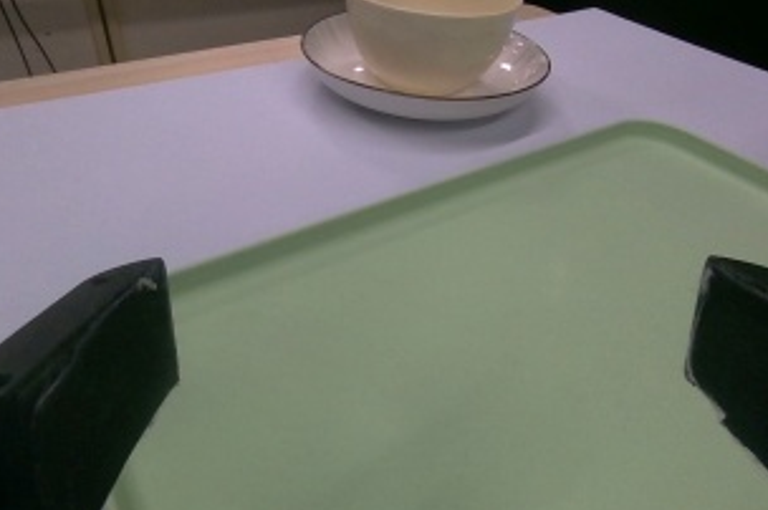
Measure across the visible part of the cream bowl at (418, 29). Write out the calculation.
Real size ≈ 10.3 cm
Edge pixels: (352, 29), (511, 29)
Size in pixels = 511 - 352 = 159 px
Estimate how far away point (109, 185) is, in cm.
29.6
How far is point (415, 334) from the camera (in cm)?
22.6
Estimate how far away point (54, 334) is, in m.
0.065
